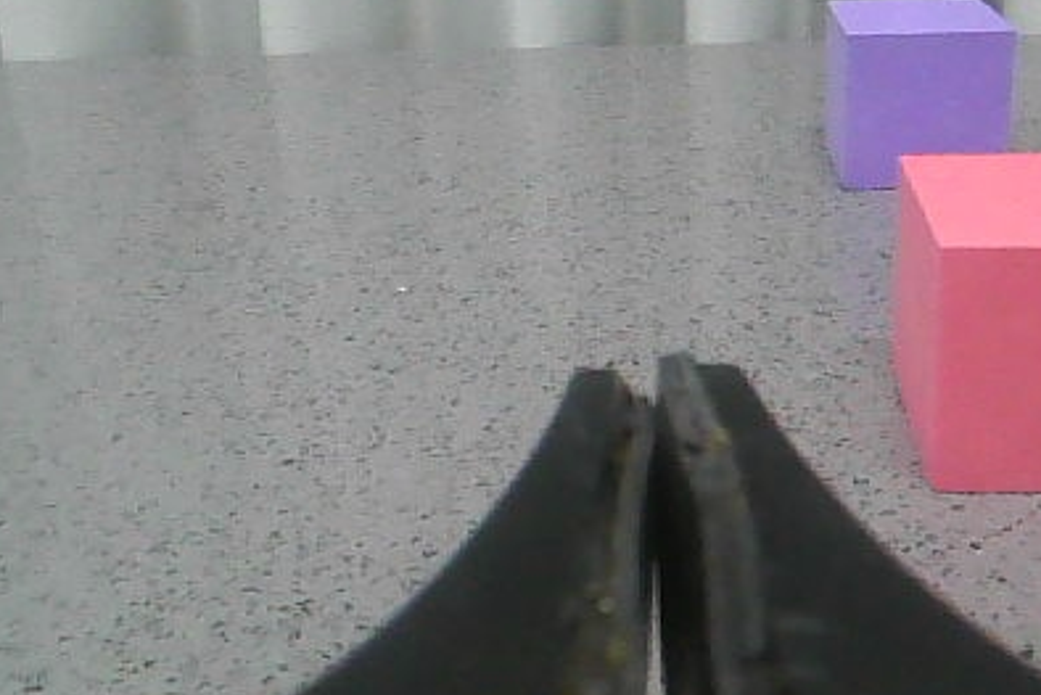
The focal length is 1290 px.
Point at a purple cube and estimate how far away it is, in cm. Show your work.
Position in the image: (920, 64)
Endpoints: (828, 92), (1010, 92)
Size in the image = 1010 - 828 = 182 px
True size ≈ 6.6 cm
Depth = focal length × true size / size in the image = 1290 × 6.6 / 182 = 46.8 cm
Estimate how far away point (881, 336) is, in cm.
37.0
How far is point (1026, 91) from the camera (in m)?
0.604
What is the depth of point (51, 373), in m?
0.364
